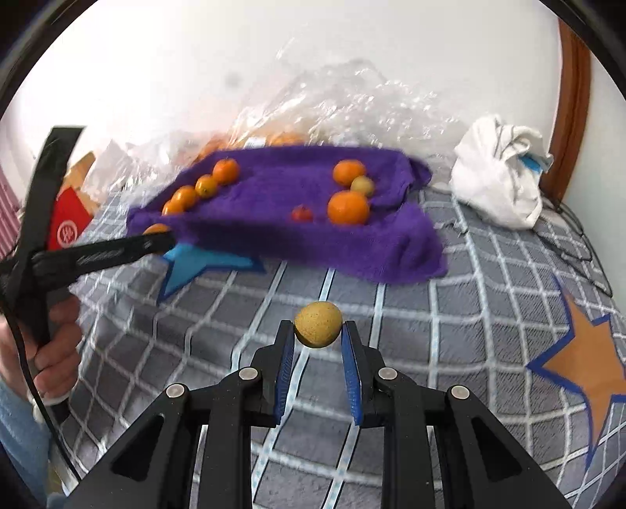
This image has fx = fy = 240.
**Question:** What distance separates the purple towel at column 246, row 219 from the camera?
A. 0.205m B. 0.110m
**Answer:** A

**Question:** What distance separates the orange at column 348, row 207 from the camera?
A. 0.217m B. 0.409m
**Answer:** A

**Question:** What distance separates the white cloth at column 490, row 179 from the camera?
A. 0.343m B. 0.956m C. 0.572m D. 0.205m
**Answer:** D

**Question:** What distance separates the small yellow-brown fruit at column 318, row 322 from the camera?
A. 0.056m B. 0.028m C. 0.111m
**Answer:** C

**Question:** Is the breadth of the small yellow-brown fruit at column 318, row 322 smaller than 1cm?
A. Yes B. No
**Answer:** B

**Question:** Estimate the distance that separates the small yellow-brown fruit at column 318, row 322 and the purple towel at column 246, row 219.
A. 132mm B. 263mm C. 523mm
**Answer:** A

